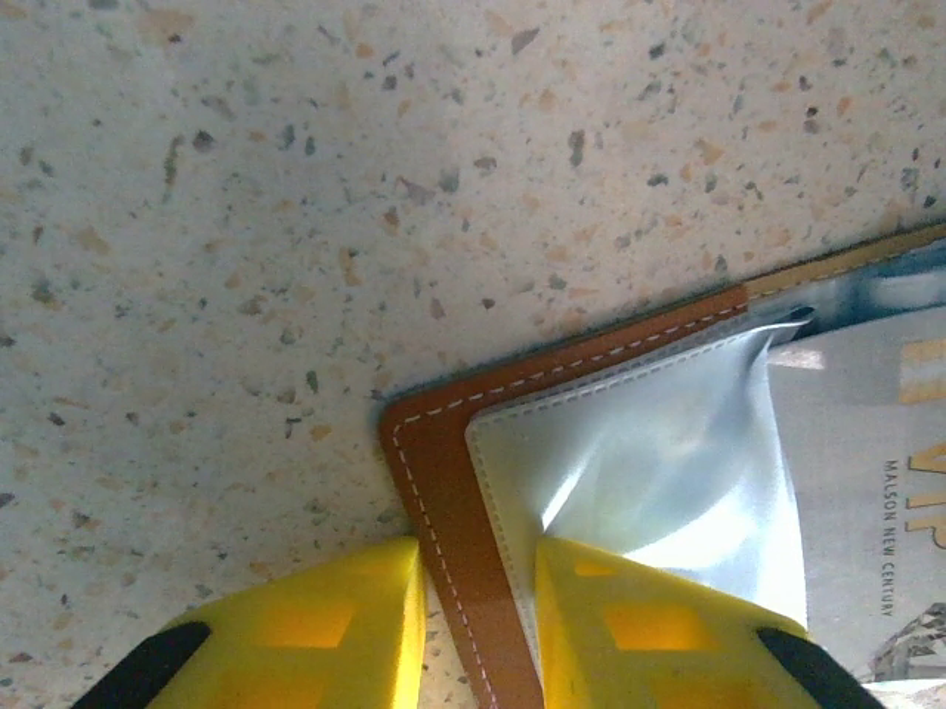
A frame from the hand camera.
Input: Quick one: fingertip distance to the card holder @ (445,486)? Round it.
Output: About 2 centimeters
